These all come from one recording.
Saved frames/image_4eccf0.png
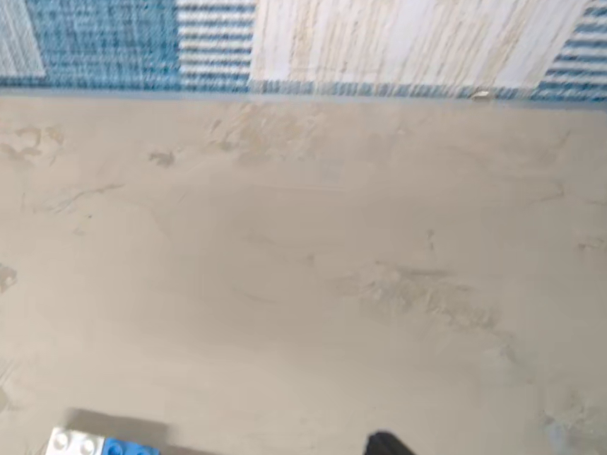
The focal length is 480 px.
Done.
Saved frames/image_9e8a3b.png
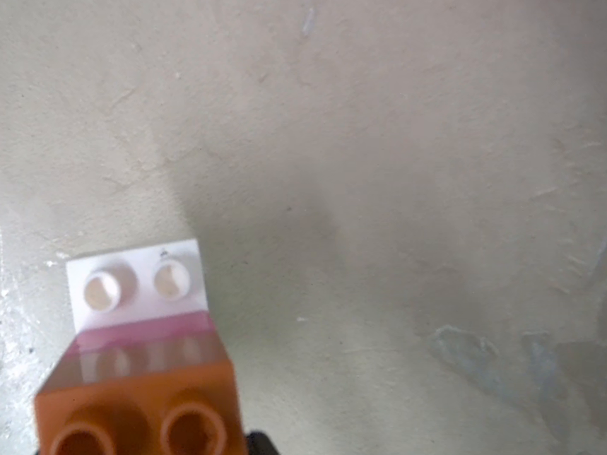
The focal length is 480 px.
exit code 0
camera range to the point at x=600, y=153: 19.1 cm
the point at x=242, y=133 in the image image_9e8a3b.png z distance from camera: 17.0 cm
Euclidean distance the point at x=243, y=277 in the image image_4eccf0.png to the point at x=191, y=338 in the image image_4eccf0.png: 5.7 cm
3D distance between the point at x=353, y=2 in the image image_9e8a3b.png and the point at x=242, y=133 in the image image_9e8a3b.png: 5.7 cm
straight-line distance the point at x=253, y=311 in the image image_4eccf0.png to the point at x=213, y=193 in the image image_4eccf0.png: 10.1 cm
